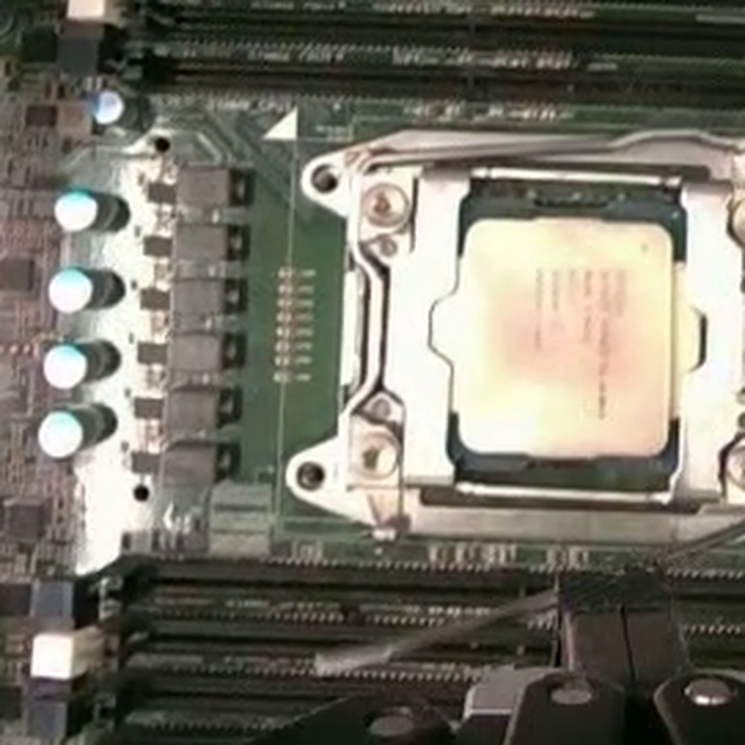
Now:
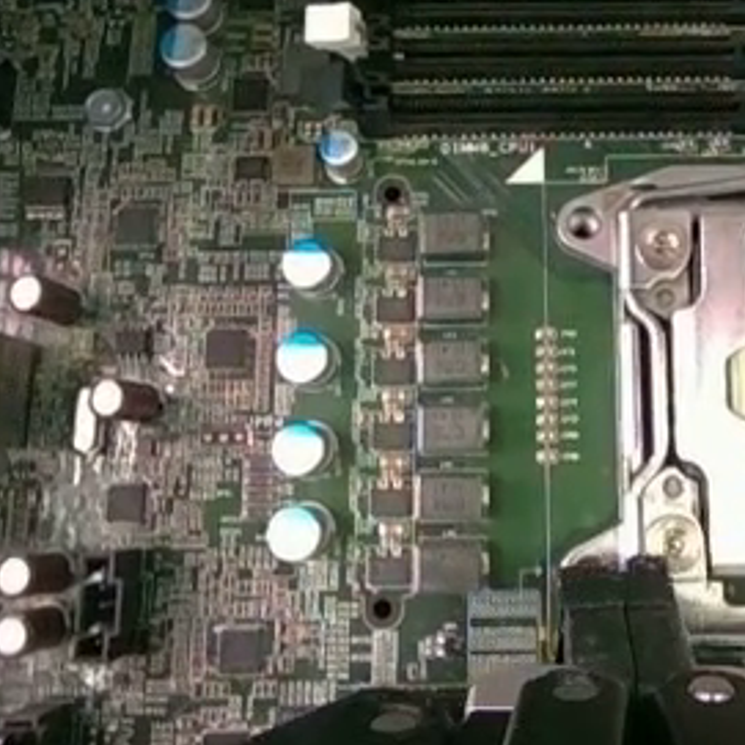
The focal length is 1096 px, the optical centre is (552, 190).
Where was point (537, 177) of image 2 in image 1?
[290, 134]
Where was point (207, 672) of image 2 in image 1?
out of view
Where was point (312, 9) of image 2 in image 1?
out of view
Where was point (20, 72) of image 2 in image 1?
out of view
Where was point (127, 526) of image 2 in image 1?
out of view
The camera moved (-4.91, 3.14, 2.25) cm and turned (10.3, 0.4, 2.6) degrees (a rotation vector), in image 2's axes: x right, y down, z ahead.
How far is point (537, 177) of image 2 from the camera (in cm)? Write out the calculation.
In image 1: (290, 134)
Lens distortion: small
Without the rotation = (290, 134) rotated by (-10.3, -0.4, -2.6) degrees = (282, 344)
Parallax in x = 282 - 537 = -255 px
Pixels from centre = 282 - 552 = -270 px
Depth = (focal length * move right - pixels from centre * move ahead) / parallax = (1096 * (-4.91) - (-270) * 2.25) / (-255) = (-5381.36 - (-607.5)) / (-255) = -4773.86 / (-255) = 18.7 cm
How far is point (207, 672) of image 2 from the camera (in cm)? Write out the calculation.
In image 1: out of view, so can't triangulate
Estimated depth ≈ 16.4 cm
